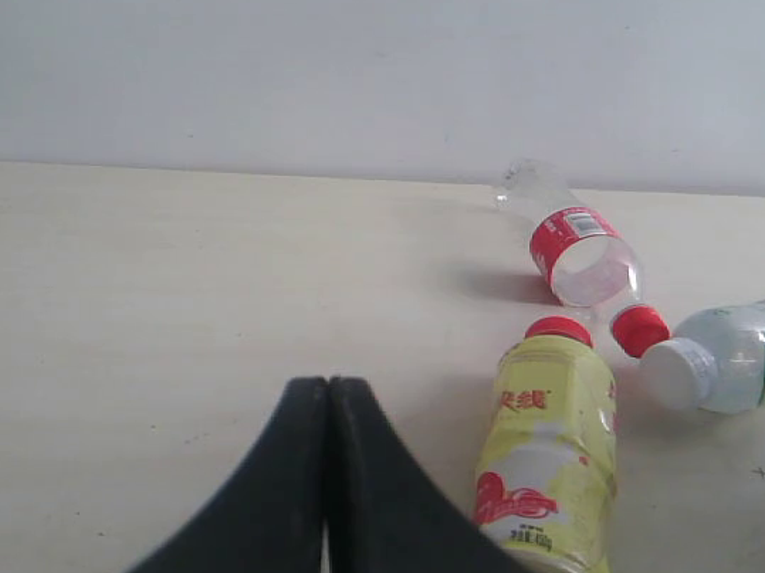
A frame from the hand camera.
Q: lateral delta fingertips to the bottle at pixel (545,481)
Roughly is fine.
A: 9 cm right
Q: How far is the bottle at pixel (545,481) in front of your fingers, counting only the direction they point? Roughly is fine.
A: 14 cm
Q: How far is the bottle at pixel (545,481) displaced vertically from the end effector's aim, in the end effector frame? Roughly is fine.
A: 13 cm down
